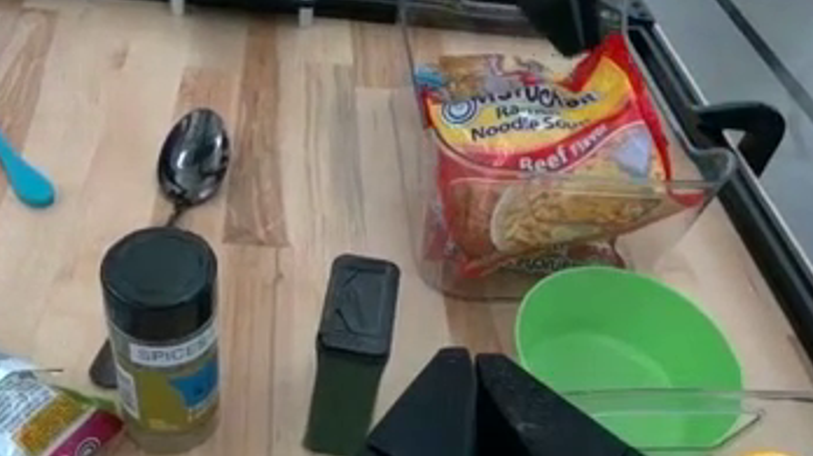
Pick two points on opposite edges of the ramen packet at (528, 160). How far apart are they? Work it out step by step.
Real span ≈ 13.7 cm
Edges: (438, 173), (668, 141)
Span in pixels = sqrt((668 - 438)^2 + (173 - 141)^2) = 232 px
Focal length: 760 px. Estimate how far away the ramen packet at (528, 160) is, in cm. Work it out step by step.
Depth = focal length * real span / span in pixels = 760 * 13.7 / 232 = 44.9 cm
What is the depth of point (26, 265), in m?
0.419
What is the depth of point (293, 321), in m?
0.423
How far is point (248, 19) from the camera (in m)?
0.646
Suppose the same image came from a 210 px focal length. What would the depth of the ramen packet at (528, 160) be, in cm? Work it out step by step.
Depth = focal length * real span / span in pixels = 210 * 13.7 / 232 = 12.4 cm
